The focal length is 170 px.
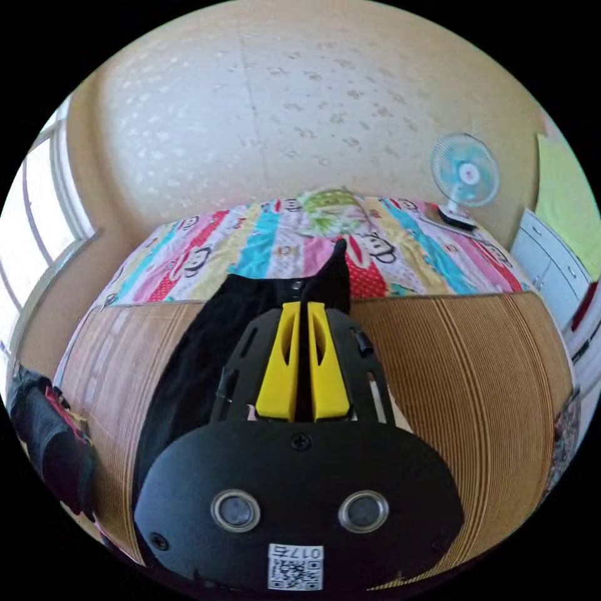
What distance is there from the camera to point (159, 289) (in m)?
0.49

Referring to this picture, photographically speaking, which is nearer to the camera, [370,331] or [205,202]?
[370,331]

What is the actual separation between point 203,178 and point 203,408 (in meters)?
1.13

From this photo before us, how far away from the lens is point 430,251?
1.555ft

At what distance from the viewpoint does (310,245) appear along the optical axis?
54.4 cm

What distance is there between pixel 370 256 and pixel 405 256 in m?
0.12

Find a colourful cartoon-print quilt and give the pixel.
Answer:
(263, 231)

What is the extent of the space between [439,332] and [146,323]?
0.75 meters

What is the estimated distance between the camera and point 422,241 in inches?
20.08

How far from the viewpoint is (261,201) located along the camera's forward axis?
87.9cm

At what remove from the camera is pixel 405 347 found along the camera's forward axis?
289mm

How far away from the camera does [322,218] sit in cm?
61.6

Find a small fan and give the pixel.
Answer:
(465, 175)

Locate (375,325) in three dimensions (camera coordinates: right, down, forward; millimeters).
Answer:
(158, 41, 331)

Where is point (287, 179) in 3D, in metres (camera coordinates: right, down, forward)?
(-0.054, -0.667, 0.788)

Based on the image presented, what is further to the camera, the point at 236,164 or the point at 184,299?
the point at 236,164

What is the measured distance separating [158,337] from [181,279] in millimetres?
221

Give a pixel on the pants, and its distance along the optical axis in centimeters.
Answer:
[250, 313], 36.2 centimeters

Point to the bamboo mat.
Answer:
(469, 375)

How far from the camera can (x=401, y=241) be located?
20.14 inches

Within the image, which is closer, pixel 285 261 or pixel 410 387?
pixel 410 387
